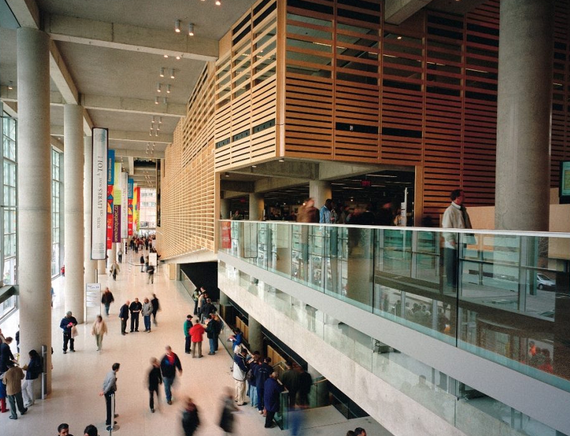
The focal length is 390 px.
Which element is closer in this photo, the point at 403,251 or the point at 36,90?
the point at 403,251

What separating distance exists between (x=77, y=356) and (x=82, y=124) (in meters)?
9.89

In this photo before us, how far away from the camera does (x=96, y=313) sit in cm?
1534

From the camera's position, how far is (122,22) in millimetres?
10591

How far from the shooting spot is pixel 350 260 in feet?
18.6

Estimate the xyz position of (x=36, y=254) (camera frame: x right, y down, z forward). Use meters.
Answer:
(-5.85, 0.86, 8.90)

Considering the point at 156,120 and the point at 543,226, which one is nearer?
the point at 543,226

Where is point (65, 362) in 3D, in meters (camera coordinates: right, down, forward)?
(-5.93, 3.91, 10.19)

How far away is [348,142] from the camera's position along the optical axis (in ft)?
30.9

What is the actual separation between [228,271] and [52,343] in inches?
227

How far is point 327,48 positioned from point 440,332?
24.9 ft

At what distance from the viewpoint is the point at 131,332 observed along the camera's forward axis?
12.8 m

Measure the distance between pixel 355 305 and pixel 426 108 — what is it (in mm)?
6655

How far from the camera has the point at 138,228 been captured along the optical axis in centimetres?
6312

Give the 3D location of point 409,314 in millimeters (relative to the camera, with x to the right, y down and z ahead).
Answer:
(1422, 1110, 4449)

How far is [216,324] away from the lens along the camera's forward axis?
1131 centimetres

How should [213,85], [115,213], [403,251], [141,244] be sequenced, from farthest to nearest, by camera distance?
[141,244], [115,213], [213,85], [403,251]

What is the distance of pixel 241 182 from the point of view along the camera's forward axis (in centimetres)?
1971

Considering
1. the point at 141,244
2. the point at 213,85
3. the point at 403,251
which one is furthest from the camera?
the point at 141,244

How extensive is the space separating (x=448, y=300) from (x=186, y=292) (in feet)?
58.8

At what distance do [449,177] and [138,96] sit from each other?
1389 cm

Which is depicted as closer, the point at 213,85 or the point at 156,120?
the point at 213,85

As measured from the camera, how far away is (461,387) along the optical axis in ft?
12.5
